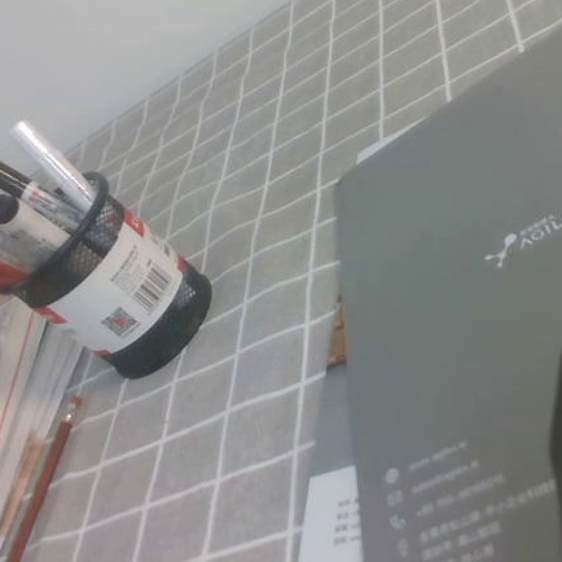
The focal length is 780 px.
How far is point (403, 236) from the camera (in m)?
0.396
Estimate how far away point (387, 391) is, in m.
0.337
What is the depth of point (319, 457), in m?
0.342
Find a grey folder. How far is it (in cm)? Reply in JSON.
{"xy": [561, 206], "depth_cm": 34.0}
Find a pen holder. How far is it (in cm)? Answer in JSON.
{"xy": [114, 284], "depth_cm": 42.2}
